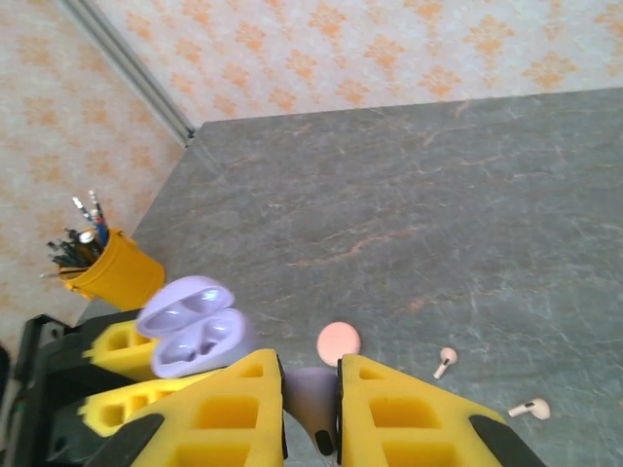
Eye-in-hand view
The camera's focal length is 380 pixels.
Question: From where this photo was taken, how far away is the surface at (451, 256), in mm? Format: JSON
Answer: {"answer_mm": 448}

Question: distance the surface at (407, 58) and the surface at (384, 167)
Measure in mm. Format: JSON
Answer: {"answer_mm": 165}

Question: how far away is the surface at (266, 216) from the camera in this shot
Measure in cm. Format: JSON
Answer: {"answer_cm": 60.4}

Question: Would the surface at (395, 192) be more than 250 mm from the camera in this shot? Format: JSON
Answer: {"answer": true}

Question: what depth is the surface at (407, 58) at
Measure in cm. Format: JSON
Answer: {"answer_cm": 56.0}

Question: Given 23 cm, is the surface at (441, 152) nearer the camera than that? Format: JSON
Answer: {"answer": false}

